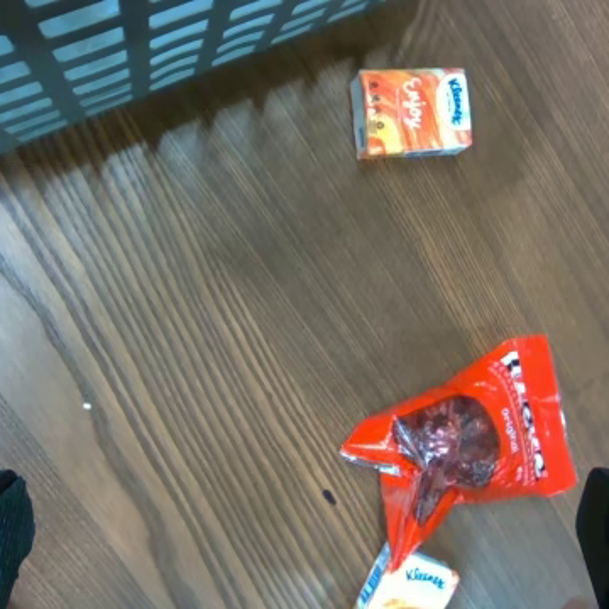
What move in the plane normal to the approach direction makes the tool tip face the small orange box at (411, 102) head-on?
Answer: Right: 67 mm and up: 35 mm
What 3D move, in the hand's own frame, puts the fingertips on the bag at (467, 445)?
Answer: Right: 101 mm, down: 155 mm and forward: 197 mm
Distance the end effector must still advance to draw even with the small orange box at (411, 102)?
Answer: Approximately 297 mm
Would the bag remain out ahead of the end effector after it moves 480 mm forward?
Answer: Nope
